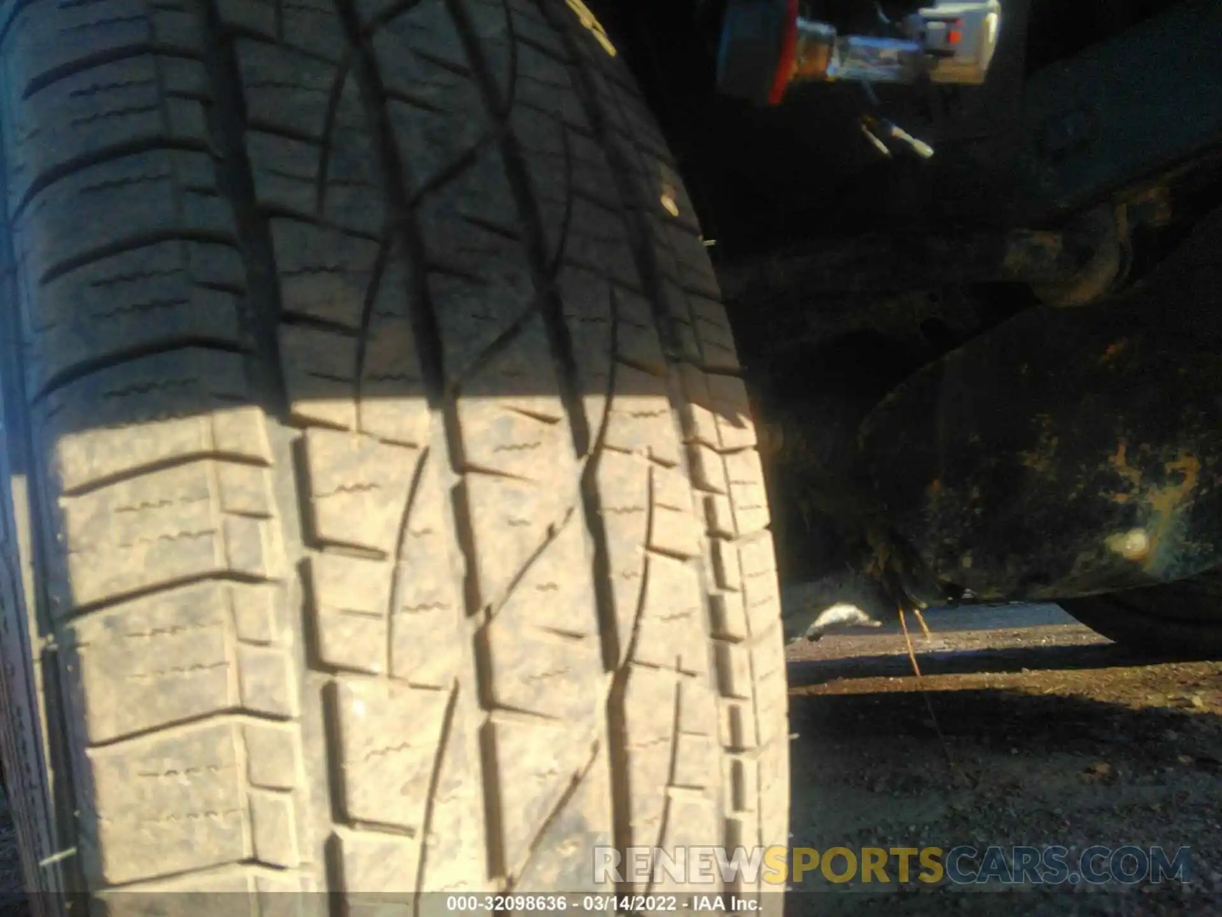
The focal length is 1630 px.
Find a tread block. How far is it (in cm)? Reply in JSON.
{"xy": [427, 590], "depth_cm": 42.5}
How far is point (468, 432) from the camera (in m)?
0.434
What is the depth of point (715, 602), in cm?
46.2
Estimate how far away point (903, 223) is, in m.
0.581
